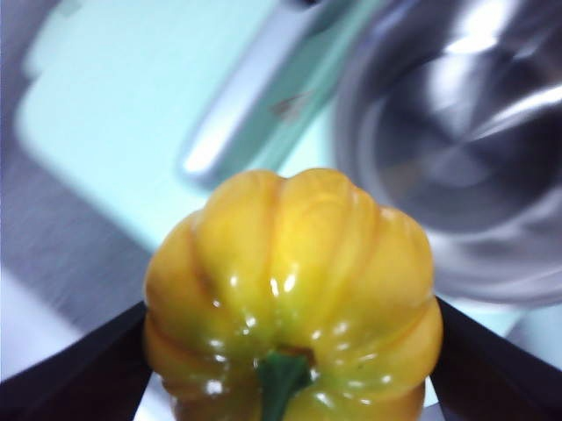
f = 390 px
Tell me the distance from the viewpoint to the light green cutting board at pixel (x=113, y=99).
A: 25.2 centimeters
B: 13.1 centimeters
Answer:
A
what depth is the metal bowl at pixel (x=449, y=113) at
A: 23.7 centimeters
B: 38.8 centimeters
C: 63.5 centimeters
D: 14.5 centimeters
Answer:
A
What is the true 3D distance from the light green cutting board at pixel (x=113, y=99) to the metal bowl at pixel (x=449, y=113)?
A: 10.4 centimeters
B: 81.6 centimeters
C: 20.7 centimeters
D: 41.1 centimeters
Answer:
C
